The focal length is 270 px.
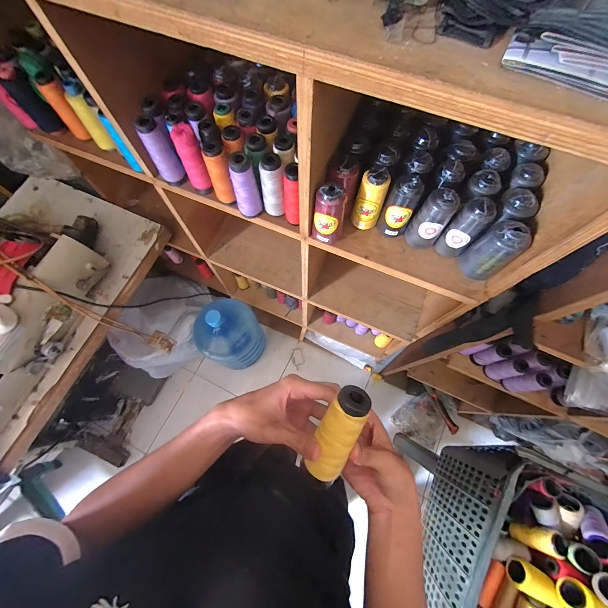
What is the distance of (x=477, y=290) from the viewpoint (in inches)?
18.54

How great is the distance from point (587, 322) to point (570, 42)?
18.16 inches

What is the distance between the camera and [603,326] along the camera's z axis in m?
0.451

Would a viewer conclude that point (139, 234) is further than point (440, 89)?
Yes

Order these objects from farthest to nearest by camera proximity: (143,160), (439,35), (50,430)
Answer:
(50,430), (143,160), (439,35)

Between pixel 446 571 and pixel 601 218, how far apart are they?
0.724 meters

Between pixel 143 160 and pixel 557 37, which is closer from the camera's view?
pixel 557 37

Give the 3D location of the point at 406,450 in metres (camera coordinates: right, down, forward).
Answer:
(0.472, 0.673, 1.252)

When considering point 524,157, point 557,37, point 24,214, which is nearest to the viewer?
point 557,37

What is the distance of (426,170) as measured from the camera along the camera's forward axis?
0.424m

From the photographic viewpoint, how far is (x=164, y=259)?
117.4 centimetres

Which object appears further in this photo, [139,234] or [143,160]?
[139,234]

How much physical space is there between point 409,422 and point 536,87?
1.318 m

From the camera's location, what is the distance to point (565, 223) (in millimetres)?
333

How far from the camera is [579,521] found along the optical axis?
63.0cm

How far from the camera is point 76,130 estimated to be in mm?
553

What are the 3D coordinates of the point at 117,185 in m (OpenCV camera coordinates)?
(-0.565, -0.360, 0.827)

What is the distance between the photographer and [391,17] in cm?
23.9

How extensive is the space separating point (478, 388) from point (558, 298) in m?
0.673

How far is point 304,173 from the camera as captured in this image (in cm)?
36.5

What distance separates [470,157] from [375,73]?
11.08 inches

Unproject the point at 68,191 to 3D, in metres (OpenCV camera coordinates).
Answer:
(-0.706, -0.338, 0.817)

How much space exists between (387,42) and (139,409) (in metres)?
1.513
